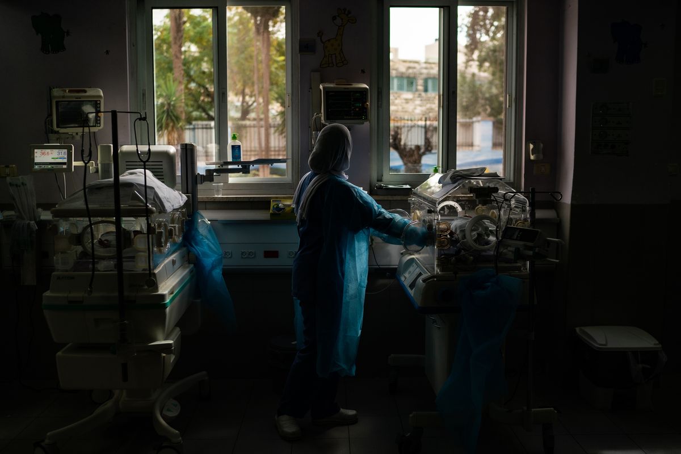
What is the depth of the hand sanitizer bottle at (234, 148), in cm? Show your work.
Edge pixels: (234, 132), (235, 161)
Physical size ≈ 17.2 cm
Size in pixels = √((235 - 234)² + (161 - 132)²) = 29 px
Focal length ≈ 580 px
Depth = focal length · physical size / size in pixels = 580 · 17.2 / 29 = 344.0 cm
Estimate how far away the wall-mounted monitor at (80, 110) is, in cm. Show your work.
Edge pixels: (51, 110), (103, 110)
Physical size ≈ 28.5 cm
Size in pixels = 103 - 51 = 52 px
Depth = focal length · physical size / size in pixels = 580 · 28.5 / 52 = 317.9 cm
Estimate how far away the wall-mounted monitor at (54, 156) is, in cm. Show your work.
Edge pixels: (31, 157), (73, 157)
Physical size ≈ 22.3 cm
Size in pixels = 73 - 31 = 42 px
Depth = focal length · physical size / size in pixels = 580 · 22.3 / 42 = 308.0 cm
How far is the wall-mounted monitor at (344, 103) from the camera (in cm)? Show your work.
Edge pixels: (320, 103), (369, 103)
Physical size ≈ 27.0 cm
Size in pixels = 369 - 320 = 49 px
Depth = focal length · physical size / size in pixels = 580 · 27.0 / 49 = 319.6 cm
